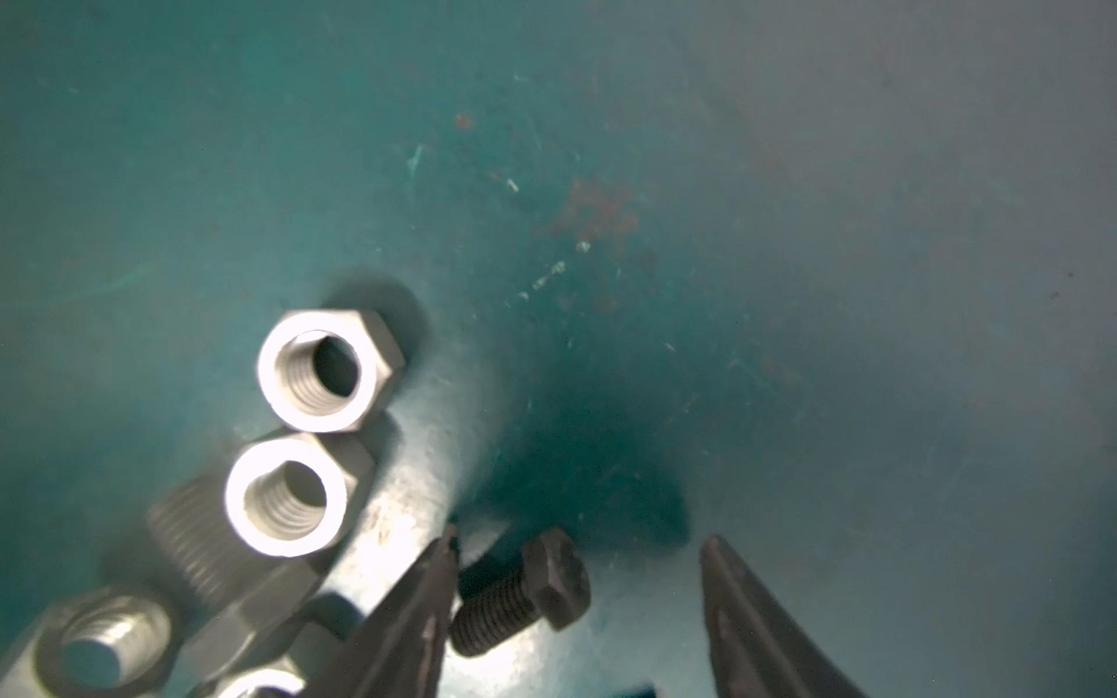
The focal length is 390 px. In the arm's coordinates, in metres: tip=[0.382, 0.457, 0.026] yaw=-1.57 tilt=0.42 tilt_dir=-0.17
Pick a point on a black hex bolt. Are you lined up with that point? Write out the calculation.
Black hex bolt: at (544, 590)
Going straight down, the gripper lands at: (568, 561)
Offset right in the image ≈ -0.006 m
Offset up in the image ≈ 0.000 m
Image right, in the arm's axes = (cos(yaw), sin(yaw)) = (cos(-1.57), sin(-1.57)) = (0.001, -1.000)
Image up, in the arm's axes = (-sin(yaw), cos(yaw)) = (1.000, 0.001)
Move = offset right × image right + offset up × image up = -0.006 × (0.001, -1.000) + 0.000 × (1.000, 0.001) = (0.000, 0.006) m
New position = tip + move = (0.382, 0.457) + (0.000, 0.006) = (0.382, 0.463) m
Length of the move = √(0.000² + 0.006²) = 0.006 m
Lined up (within 0.02 m)? 0.006 < 0.02, so yes
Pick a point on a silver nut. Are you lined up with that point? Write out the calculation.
Silver nut: at (308, 405)
Going straight down, the gripper lands at: (568, 561)
Offset right in the image ≈ -0.056 m
Offset up in the image ≈ 0.037 m
Image right, in the arm's axes = (cos(yaw), sin(yaw)) = (cos(-1.57), sin(-1.57)) = (0.001, -1.000)
Image up, in the arm's axes = (-sin(yaw), cos(yaw)) = (1.000, 0.001)
Move = offset right × image right + offset up × image up = -0.056 × (0.001, -1.000) + 0.037 × (1.000, 0.001) = (0.037, 0.056) m
New position = tip + move = (0.382, 0.457) + (0.037, 0.056) = (0.419, 0.513) m
Length of the move = √(0.037² + 0.056²) = 0.067 m
Lined up (within 0.02 m)? 0.067 ≥ 0.02, so no
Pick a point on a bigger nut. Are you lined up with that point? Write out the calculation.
Bigger nut: at (118, 619)
Going straight down, the gripper lands at: (568, 561)
Offset right in the image ≈ -0.100 m
Offset up in the image ≈ -0.007 m
Image right, in the arm's axes = (cos(yaw), sin(yaw)) = (cos(-1.57), sin(-1.57)) = (0.001, -1.000)
Image up, in the arm's axes = (-sin(yaw), cos(yaw)) = (1.000, 0.001)
Move = offset right × image right + offset up × image up = -0.100 × (0.001, -1.000) + (-0.007) × (1.000, 0.001) = (-0.007, 0.100) m
New position = tip + move = (0.382, 0.457) + (-0.007, 0.100) = (0.375, 0.557) m
Length of the move = √((-0.007)² + 0.100²) = 0.100 m
Lined up (within 0.02 m)? 0.100 ≥ 0.02, so no
